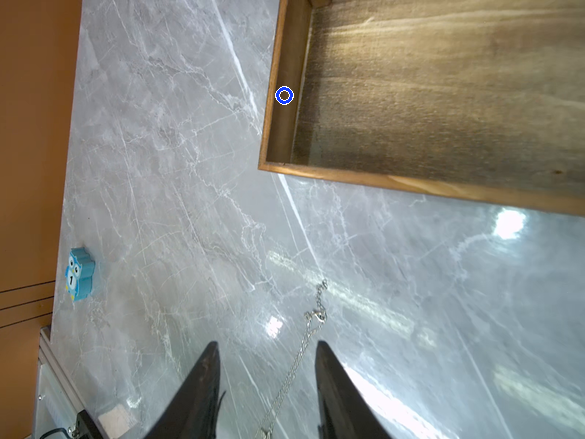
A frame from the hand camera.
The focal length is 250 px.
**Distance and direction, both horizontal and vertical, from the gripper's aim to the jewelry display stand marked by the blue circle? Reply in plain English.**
Translate 1.1cm right and 8.0cm up.

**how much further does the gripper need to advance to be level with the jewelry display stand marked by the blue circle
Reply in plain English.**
About 13.1cm, forward only.

